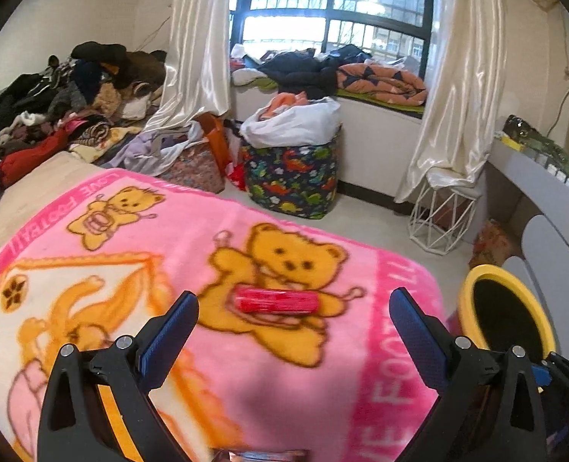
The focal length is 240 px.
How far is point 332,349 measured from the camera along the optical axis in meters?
0.227

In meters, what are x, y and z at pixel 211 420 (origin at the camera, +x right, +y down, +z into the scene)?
(-0.065, 0.166, 0.149)

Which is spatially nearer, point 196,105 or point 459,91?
point 459,91

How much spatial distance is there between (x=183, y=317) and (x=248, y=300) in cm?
15.9

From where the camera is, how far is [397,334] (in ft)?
0.802

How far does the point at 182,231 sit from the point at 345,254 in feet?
0.840

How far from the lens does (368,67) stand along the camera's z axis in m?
1.079

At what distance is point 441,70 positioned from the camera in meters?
0.755

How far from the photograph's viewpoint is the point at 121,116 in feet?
3.528

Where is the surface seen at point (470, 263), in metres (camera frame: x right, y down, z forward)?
(1.115, 0.198, 1.080)

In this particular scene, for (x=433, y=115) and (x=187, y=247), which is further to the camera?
(x=433, y=115)

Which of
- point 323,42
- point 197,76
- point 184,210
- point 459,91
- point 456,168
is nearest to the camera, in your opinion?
point 184,210

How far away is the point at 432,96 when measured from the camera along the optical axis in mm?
863

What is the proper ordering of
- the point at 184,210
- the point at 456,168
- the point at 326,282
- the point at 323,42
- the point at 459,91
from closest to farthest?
the point at 326,282
the point at 184,210
the point at 459,91
the point at 456,168
the point at 323,42

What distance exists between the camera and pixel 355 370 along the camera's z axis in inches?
8.17

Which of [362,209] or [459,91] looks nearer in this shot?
[459,91]

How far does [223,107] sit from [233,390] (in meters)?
1.604

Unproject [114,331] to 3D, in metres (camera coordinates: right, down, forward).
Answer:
(-0.196, 0.115, 0.199)

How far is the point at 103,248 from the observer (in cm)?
30.5

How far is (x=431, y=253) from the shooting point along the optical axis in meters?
1.148

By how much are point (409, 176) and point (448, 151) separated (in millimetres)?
289

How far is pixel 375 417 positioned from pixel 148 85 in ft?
5.799

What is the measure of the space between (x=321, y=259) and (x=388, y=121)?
3.924 feet
